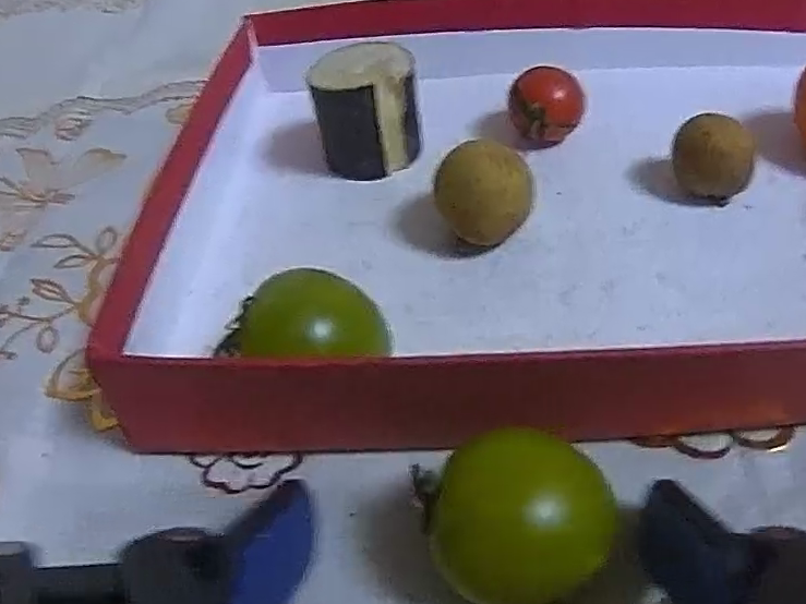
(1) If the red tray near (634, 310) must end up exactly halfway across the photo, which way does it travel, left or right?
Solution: left
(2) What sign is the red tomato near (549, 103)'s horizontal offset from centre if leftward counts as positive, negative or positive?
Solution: negative
